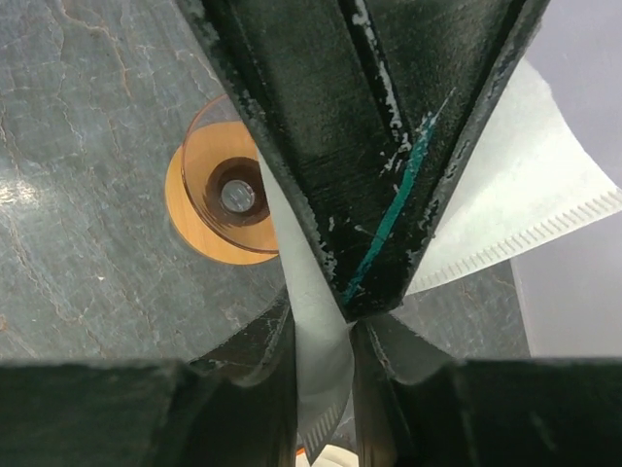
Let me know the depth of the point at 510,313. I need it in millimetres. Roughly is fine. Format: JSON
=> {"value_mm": 653}
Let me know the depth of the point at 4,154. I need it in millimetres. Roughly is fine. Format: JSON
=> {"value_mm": 414}
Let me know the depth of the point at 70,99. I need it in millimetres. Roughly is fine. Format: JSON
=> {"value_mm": 443}
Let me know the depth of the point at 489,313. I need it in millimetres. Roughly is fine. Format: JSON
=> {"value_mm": 634}
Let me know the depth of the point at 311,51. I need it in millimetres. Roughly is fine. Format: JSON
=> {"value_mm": 68}
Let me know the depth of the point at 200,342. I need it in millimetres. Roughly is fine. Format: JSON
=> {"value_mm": 462}
